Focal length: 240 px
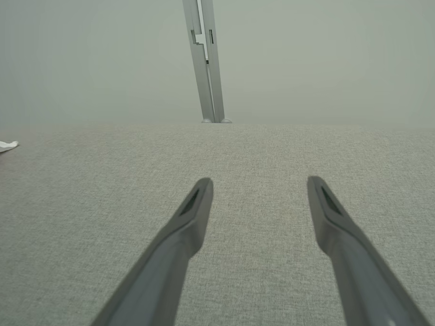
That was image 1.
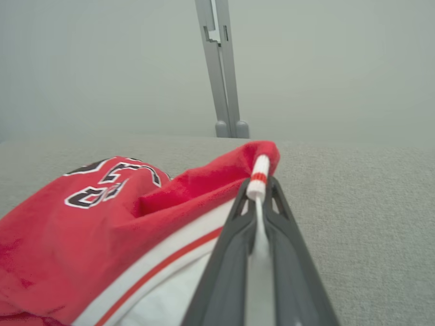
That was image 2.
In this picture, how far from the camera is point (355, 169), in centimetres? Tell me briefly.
30.9 cm, roughly.
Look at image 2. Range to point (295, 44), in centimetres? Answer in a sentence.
The camera is 56.9 cm from point (295, 44).
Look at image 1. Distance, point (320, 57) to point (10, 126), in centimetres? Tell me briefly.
Around 77.9 cm.
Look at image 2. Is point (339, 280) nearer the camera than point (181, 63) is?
yes
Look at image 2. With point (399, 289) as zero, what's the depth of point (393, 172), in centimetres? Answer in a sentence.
It's 11.5 cm farther away.
